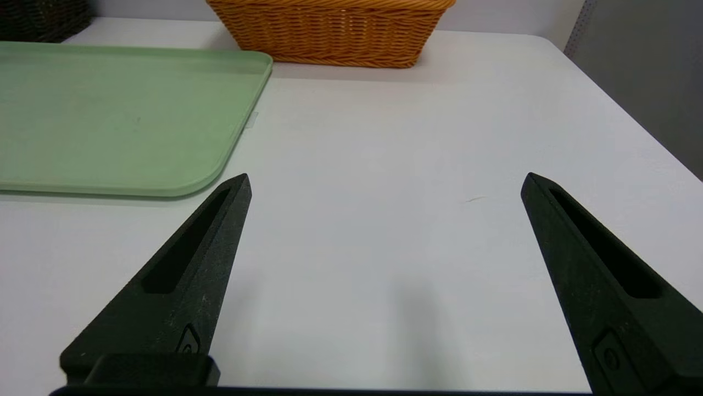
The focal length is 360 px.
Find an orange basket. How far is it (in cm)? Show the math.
Pixel: (369, 33)
Endpoints: (231, 33), (430, 33)
Apparent size = 430 − 231 = 199 px
Physical size ≈ 23.7 cm
Depth = focal length × physical size ÷ apparent size = 360 × 23.7 ÷ 199 = 42.9 cm
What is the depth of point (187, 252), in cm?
8.5
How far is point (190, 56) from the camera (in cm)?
44.8
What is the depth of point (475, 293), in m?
0.209
